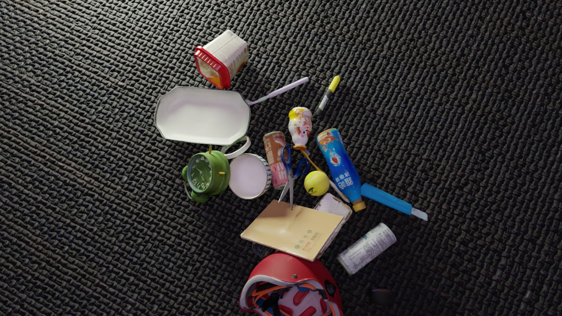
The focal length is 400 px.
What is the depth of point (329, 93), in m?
1.095
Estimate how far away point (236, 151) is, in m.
1.054
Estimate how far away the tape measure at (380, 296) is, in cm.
96.3
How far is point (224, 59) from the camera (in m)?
1.045
